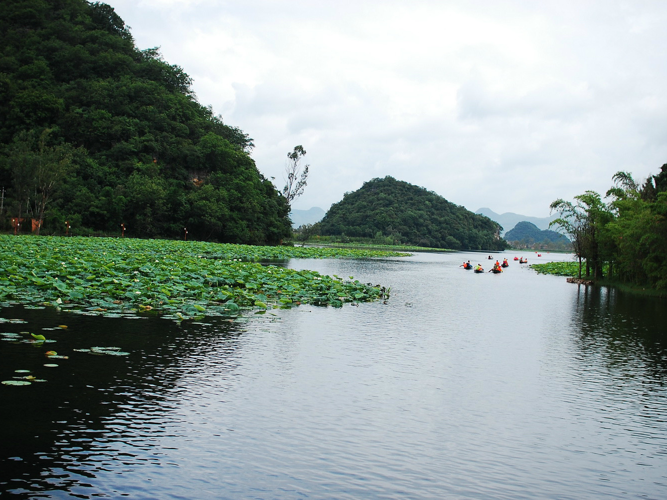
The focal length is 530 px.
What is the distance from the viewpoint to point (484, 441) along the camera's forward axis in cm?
605

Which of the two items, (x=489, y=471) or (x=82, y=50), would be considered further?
(x=82, y=50)

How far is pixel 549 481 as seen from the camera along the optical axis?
16.8 ft

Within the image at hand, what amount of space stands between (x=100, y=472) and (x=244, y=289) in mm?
11670

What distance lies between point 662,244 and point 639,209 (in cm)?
553

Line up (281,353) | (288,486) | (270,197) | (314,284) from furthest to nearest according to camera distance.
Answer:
(270,197) > (314,284) > (281,353) > (288,486)

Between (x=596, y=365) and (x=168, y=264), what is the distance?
13974mm

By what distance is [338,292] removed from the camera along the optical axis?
1739cm

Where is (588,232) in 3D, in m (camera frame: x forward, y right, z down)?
(31.46, 15.31, -1.07)

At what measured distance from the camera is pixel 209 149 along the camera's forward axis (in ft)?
195

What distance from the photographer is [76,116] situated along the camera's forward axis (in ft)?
182

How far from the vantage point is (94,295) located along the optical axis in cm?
1271

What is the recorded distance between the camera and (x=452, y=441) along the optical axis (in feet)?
19.7

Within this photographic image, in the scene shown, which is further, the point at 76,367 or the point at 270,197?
the point at 270,197

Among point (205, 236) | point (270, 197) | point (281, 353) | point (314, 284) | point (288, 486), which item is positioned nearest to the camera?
point (288, 486)

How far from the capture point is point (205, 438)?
18.4 ft

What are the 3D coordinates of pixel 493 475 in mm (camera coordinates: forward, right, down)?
(5175, 1576, 2225)

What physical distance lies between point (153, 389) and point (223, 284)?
9.41 meters

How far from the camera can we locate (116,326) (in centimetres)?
1029

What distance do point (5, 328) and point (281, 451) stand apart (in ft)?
21.1

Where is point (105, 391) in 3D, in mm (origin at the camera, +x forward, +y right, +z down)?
(6721, -2855, 1774)

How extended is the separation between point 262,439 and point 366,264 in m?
35.2

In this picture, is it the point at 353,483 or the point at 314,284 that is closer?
the point at 353,483
